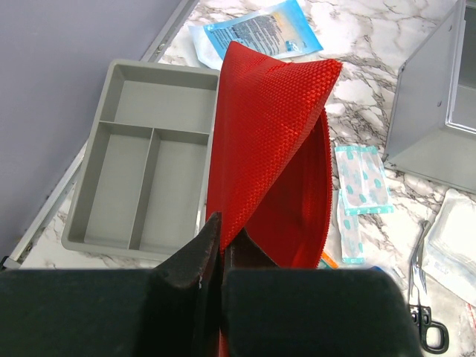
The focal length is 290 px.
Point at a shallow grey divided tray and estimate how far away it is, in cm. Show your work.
Location: (137, 207)
Edges: (129, 256), (153, 64)
Span in pixels = √((153 − 129)² + (256 − 64)²) = 193 px
Physical span ≈ 23.6 cm
Distance = focal length × physical span / span in pixels = 290 × 23.6 / 193 = 35.5 cm
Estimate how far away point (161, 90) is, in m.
0.39
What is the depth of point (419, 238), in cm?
34.8
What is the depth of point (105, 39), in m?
0.36
